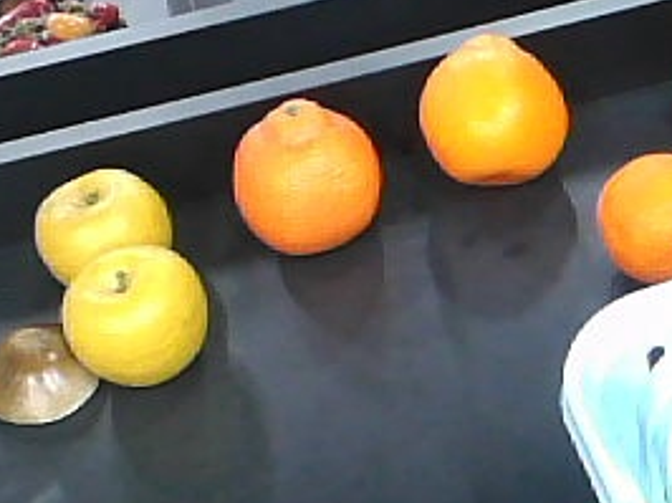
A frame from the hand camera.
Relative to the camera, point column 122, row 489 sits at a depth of 62 cm.
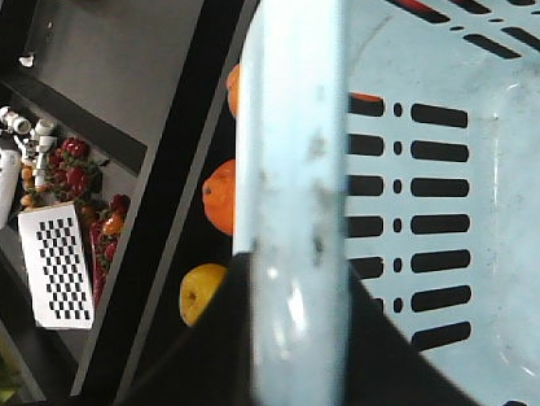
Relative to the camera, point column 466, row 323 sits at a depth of 31 cm.
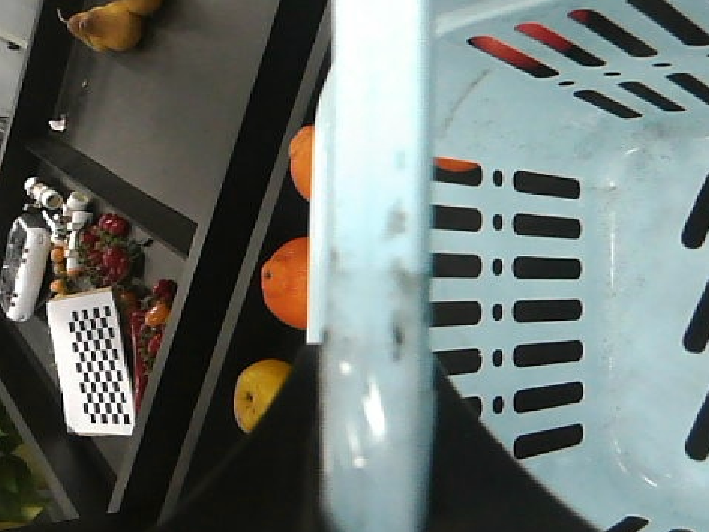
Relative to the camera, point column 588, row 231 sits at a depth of 31 cm.
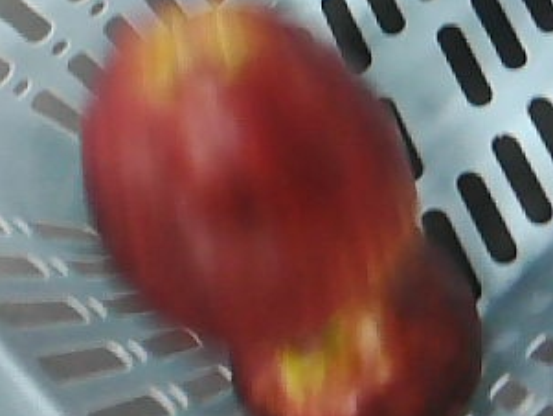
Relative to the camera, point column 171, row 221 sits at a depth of 20 cm.
